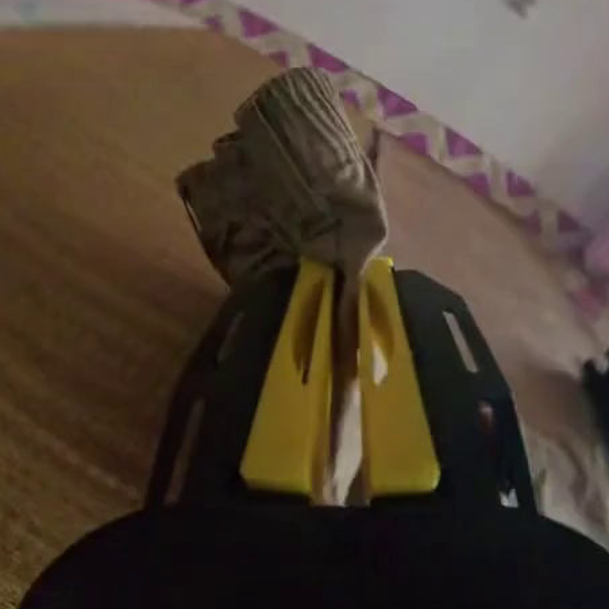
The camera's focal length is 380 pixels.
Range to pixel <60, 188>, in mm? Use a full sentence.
The distance between the lens and pixel <60, 188> is 443 mm.
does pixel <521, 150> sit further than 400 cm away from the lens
No.
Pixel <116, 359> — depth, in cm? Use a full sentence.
Pixel <116, 359> lies at roughly 34.5 cm from the camera.
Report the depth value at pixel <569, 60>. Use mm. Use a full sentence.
From where the picture was taken, pixel <569, 60> is about 1450 mm away.
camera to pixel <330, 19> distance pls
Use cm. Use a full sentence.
Pixel <330, 19> lies at roughly 158.9 cm from the camera.
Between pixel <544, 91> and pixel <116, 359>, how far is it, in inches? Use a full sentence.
As the crow flies, pixel <116, 359> to pixel <544, 91> is 90.4 in.
